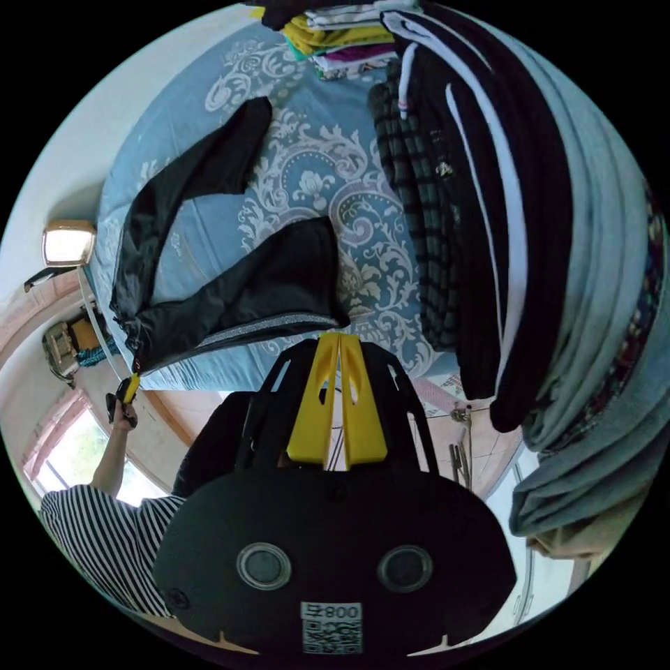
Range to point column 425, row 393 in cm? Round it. Roughly 106 cm
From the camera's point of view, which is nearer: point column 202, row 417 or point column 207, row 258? Point column 207, row 258
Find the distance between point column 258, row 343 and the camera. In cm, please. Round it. Roughly 39 cm
